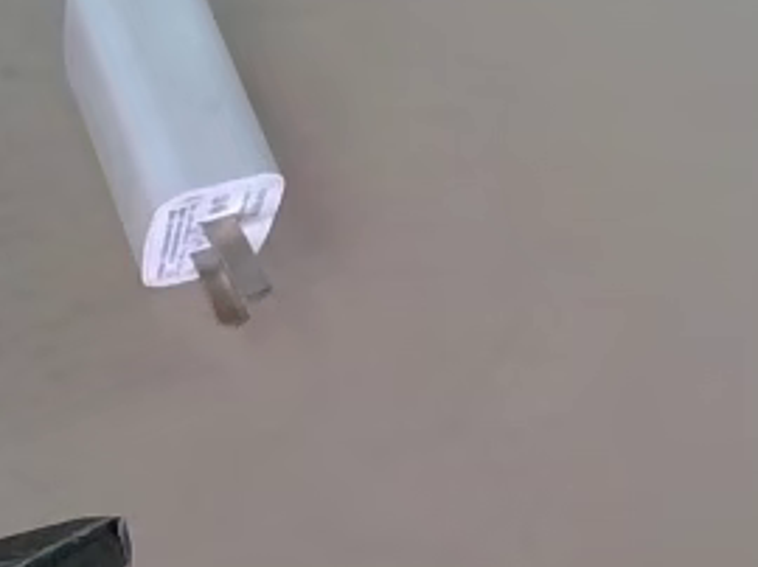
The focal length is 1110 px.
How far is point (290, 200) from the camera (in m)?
0.219
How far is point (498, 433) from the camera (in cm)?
21.9
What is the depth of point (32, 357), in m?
0.194
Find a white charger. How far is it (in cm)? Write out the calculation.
Pixel: (189, 167)
Endpoints: (102, 164), (250, 110)
Apparent span = √((250 − 102)² + (164 − 110)²) = 158 px
Actual span ≈ 2.8 cm
Distance = focal length × actual span / apparent span = 1110 × 2.8 / 158 = 19.7 cm
